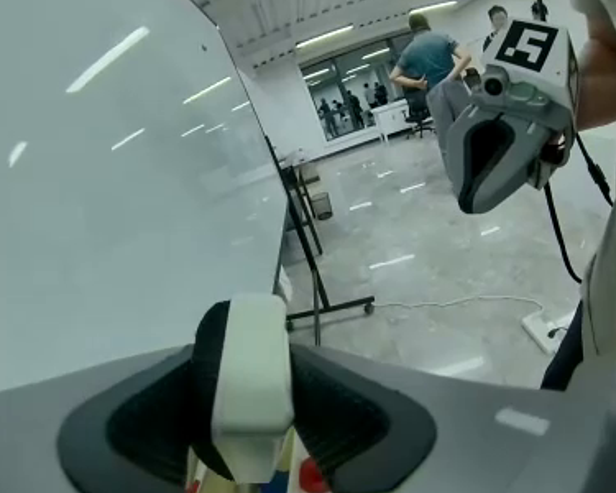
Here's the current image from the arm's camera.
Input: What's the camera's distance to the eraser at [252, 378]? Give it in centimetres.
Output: approx. 8.1cm
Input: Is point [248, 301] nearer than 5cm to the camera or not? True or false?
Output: false
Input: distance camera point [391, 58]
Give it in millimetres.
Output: approx. 4234mm
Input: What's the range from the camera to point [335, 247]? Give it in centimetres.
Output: approx. 229.6cm
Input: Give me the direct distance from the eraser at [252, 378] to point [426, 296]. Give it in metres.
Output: approx. 1.610m
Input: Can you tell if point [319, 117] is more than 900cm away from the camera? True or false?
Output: false
